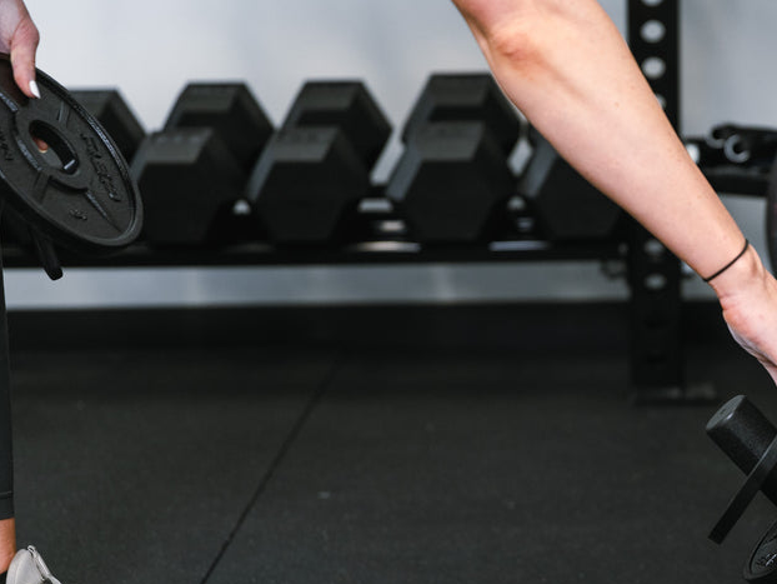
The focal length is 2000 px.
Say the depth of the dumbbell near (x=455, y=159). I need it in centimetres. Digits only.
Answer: 261
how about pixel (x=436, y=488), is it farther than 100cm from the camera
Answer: yes
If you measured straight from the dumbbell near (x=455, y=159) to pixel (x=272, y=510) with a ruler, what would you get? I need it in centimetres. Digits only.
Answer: 57
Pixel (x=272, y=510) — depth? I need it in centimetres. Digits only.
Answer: 231
